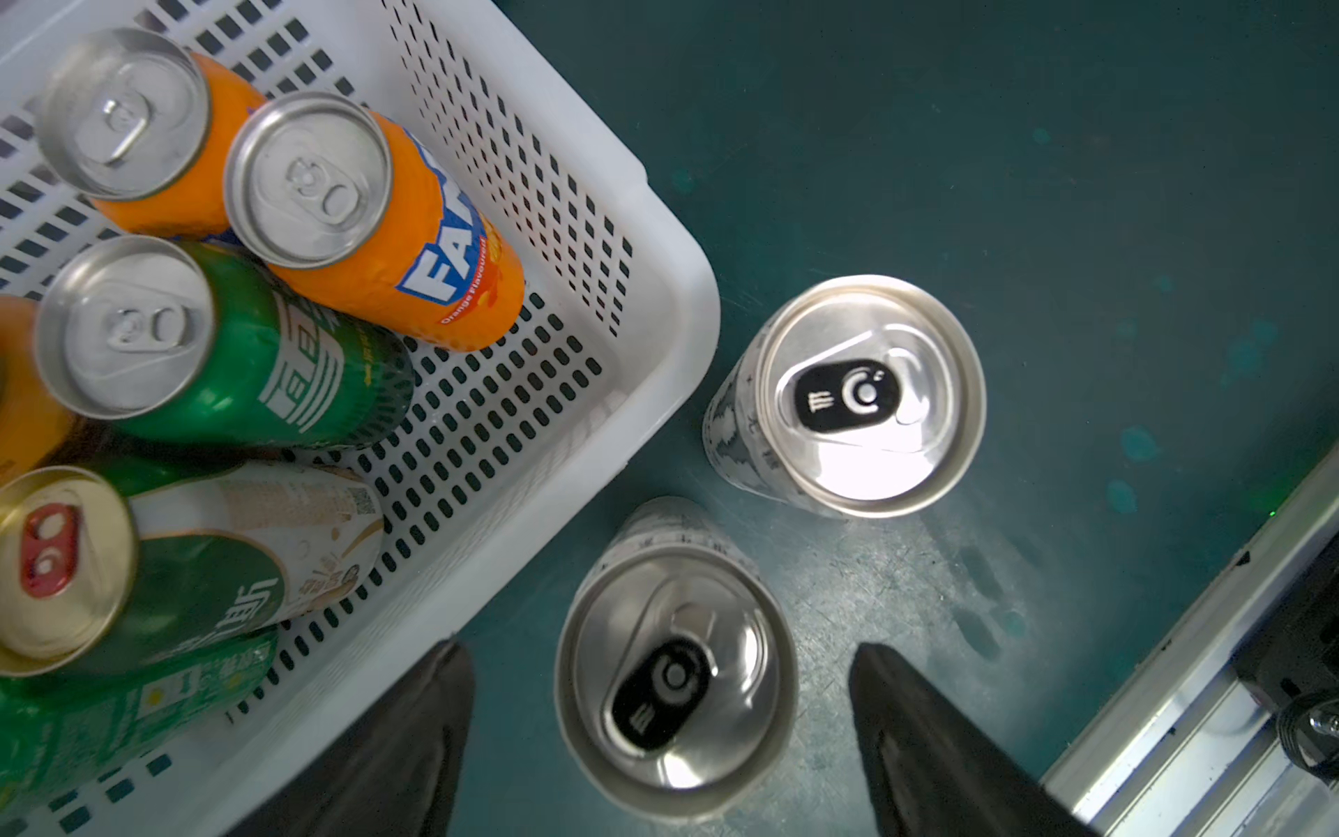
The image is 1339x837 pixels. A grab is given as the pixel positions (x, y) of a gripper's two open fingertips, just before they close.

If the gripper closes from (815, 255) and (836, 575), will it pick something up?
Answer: Yes

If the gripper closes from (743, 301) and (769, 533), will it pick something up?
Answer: Yes

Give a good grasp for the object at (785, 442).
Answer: [[780, 280], [872, 544]]

